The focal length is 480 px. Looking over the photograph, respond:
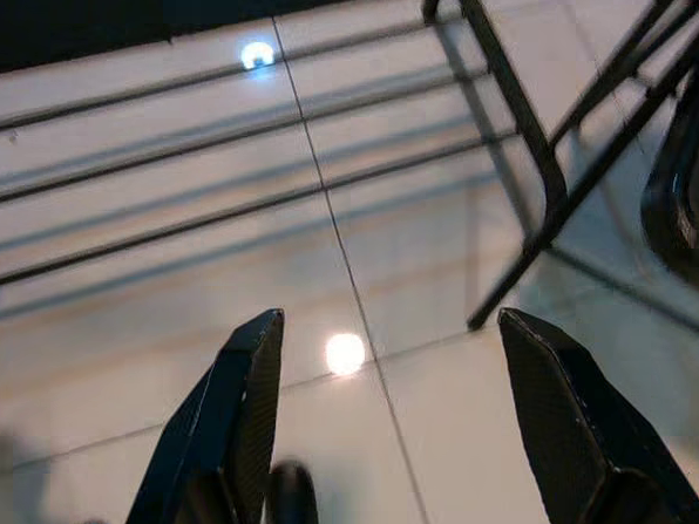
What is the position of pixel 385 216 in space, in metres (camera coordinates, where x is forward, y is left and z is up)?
(0.768, -0.056, 0.073)

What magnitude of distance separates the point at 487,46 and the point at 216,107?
0.459 meters

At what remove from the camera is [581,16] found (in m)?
0.882

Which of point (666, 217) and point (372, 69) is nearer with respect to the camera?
point (666, 217)

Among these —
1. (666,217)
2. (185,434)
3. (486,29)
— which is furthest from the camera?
(486,29)

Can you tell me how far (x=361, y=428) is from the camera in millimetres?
677

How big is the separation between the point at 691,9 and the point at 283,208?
0.551 meters

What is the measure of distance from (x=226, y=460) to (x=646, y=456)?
60 mm

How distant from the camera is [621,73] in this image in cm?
56.7

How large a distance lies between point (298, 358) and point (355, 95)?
17.41 inches

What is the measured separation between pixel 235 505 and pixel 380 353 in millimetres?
649

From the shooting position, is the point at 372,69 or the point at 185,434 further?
the point at 372,69

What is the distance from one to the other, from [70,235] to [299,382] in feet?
1.356

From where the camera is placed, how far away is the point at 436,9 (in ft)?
2.790

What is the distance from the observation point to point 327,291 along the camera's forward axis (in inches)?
28.72

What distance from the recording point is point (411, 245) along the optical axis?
0.761 metres

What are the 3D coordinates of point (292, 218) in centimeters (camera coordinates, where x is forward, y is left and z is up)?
(75.3, 9.1, 6.8)

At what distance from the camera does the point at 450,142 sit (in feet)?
2.618

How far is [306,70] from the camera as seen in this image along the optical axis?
31.83 inches

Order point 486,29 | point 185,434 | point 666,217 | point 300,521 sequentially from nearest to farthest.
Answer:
point 185,434 < point 666,217 < point 300,521 < point 486,29

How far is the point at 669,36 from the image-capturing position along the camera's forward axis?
1.676 ft

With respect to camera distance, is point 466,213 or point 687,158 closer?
point 687,158

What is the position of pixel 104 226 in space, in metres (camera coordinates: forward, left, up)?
(0.731, 0.375, 0.054)
